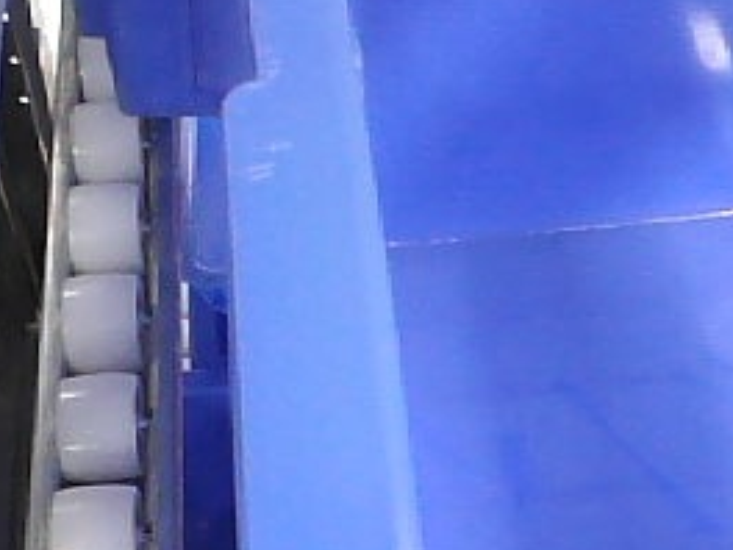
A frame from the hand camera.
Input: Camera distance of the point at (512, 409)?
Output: The point at (512, 409) sits about 374 millimetres away.
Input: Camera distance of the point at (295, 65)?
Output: The point at (295, 65) sits about 212 millimetres away.
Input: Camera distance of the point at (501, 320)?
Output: The point at (501, 320) sits about 394 millimetres away.
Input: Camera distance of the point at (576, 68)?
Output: The point at (576, 68) sits about 364 millimetres away.
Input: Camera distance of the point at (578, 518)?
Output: The point at (578, 518) sits about 351 millimetres away.
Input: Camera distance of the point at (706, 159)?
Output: The point at (706, 159) sits about 396 millimetres away.
